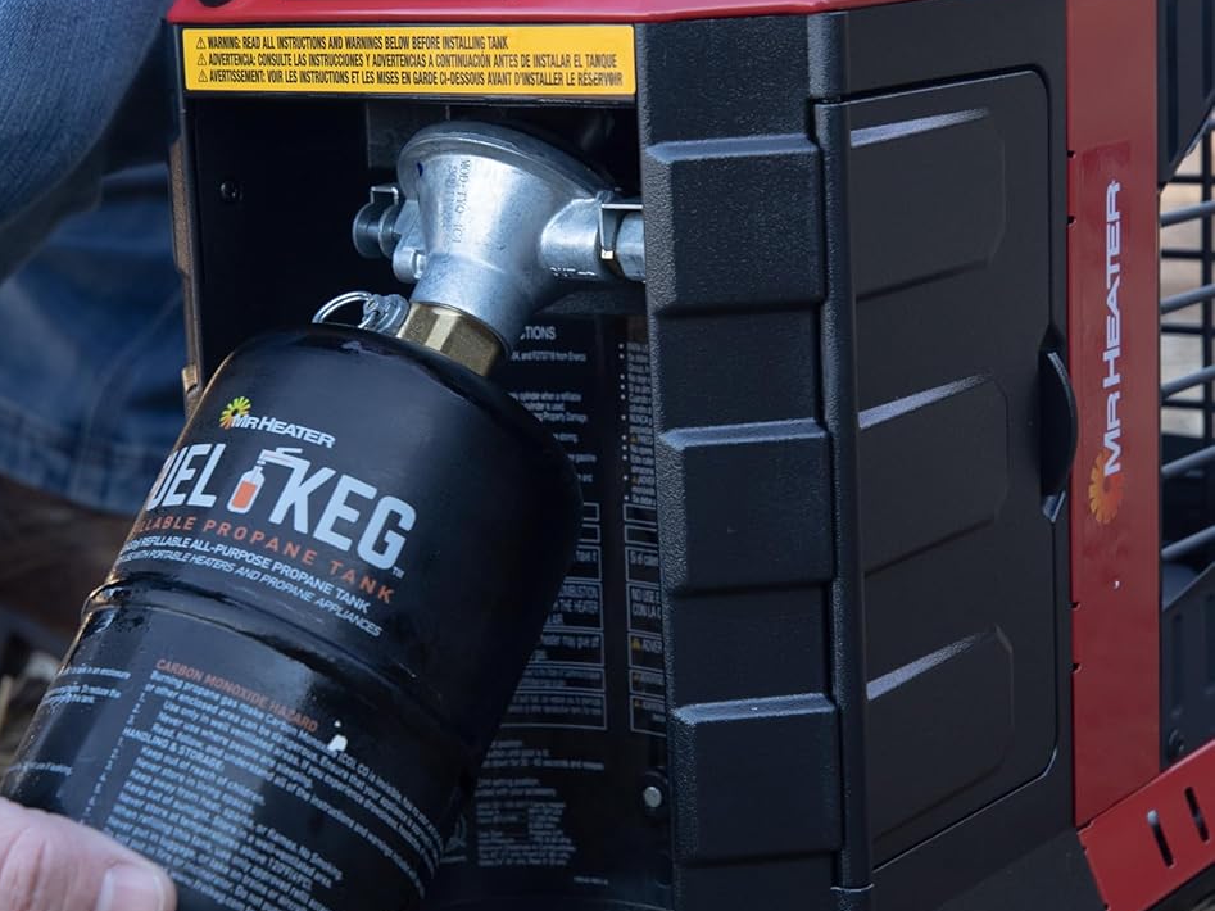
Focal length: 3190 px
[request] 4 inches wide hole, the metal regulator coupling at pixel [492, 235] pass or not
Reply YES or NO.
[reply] YES
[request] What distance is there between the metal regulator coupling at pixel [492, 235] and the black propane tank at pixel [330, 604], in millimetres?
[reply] About 116 millimetres apart.
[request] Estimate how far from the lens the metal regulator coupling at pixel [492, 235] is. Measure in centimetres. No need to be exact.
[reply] 81 centimetres from the camera.
